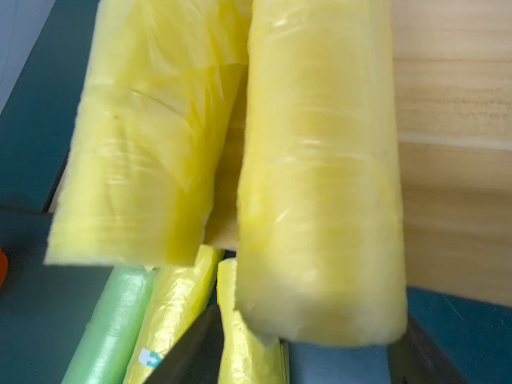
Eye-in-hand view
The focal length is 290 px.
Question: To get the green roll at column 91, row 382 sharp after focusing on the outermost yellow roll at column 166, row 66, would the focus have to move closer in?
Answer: no

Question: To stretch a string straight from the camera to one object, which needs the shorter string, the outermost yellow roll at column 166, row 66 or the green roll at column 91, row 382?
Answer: the outermost yellow roll

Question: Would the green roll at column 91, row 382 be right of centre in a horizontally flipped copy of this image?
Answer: yes

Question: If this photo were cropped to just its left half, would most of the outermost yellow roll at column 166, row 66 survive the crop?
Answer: yes

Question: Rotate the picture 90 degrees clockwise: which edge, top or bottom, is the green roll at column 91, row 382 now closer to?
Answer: top

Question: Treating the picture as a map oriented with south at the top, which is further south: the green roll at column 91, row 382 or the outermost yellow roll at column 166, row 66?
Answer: the outermost yellow roll

